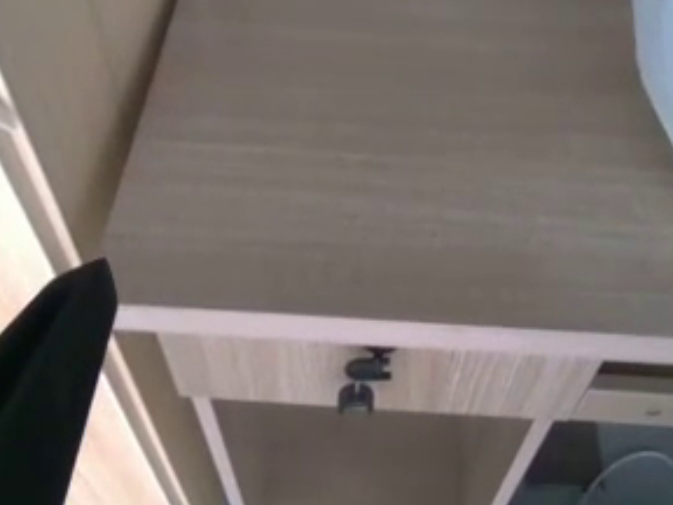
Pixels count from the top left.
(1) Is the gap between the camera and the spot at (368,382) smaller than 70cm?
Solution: yes
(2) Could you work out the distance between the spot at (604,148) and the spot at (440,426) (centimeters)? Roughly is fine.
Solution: Somewhere around 59cm.
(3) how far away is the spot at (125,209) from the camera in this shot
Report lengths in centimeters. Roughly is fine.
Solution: That's 50cm.
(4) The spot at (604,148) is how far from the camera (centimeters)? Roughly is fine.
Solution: The depth is 54cm.
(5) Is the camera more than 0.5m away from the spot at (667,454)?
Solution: yes
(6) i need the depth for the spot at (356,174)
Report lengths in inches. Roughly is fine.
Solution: Around 20in.
